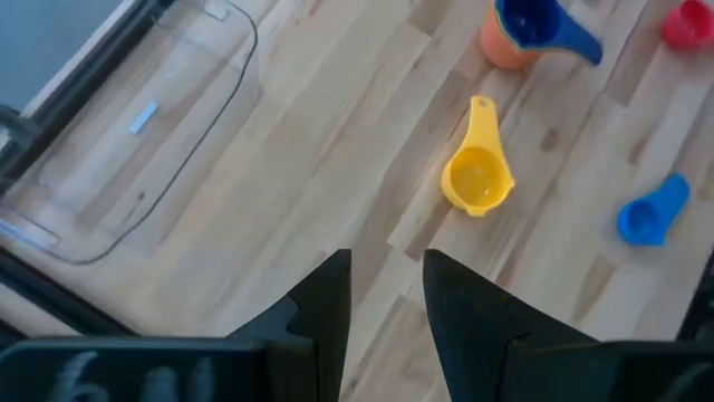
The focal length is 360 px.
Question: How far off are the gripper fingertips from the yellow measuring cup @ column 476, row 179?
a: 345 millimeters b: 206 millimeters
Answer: a

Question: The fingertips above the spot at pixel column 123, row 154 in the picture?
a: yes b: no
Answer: b

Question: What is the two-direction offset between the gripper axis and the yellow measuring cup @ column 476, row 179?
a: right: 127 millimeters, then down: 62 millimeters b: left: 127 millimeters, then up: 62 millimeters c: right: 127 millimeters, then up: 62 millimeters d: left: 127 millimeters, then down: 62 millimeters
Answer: a

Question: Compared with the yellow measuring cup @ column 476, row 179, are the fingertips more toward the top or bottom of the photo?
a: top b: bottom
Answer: b

